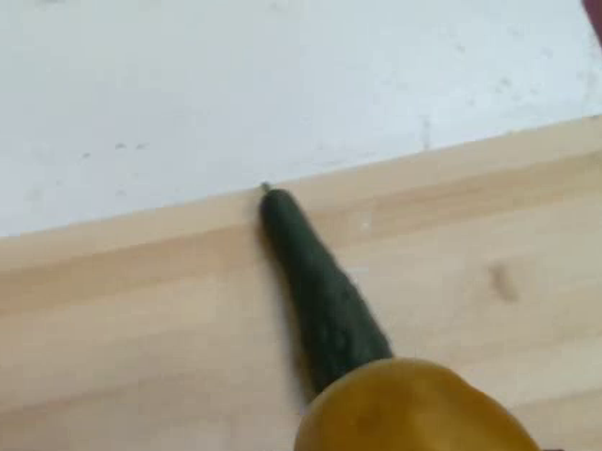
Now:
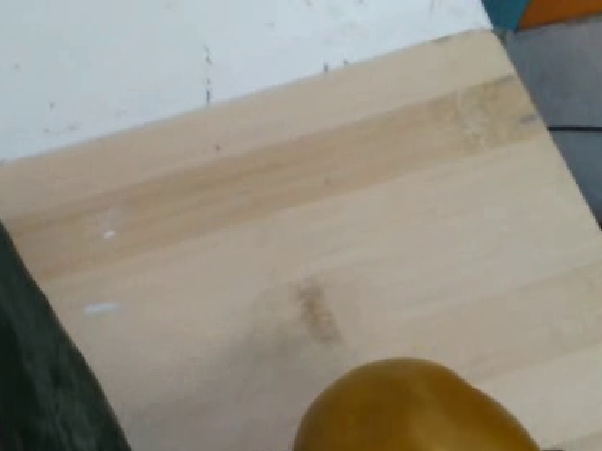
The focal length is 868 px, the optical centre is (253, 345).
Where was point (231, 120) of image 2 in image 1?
[445, 160]
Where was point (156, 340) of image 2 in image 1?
[394, 291]
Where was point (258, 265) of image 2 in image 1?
[462, 251]
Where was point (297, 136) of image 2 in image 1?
[490, 172]
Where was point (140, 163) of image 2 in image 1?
[384, 183]
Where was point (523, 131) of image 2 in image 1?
out of view
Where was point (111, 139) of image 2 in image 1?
[365, 167]
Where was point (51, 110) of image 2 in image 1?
[325, 148]
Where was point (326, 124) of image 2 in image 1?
[510, 166]
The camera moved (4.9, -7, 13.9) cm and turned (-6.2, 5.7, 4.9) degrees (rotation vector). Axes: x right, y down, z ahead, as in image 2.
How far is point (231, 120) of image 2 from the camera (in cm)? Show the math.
Match in image 1: (445, 160)
Lens distortion: small
With the camera's turn undone = (445, 160) rotated by (6.2, -5.7, -4.9) degrees = (340, 51)
Shift in x = 340 - 231 = 109 px
Pixels from centre = 340 - 253 = 87 px
Depth = (focal length * move right - pixels from centre * move ahead) / shift = (868 * 4.9 - 87 * 13.9) / 109 = (4253.2 - 1209.3) / 109 = 3043.9 / 109 = 27.9 cm
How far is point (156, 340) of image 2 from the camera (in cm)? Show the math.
Match in image 1: (394, 291)
Lens distortion: small
With the camera's turn undone = (394, 291) rotated by (6.2, -5.7, -4.9) degrees = (299, 189)
Shift in y = 189 - 340 = -151 px
Pixels from centre = 189 - 345 = -156 px
Depth = (focal length * move down - pixels from centre * move ahead) / shift = (868 * (-7) - (-156) * 13.9) / (-151) = (-6076 - (-2168.4)) / (-151) = -3907.6 / (-151) = 25.9 cm
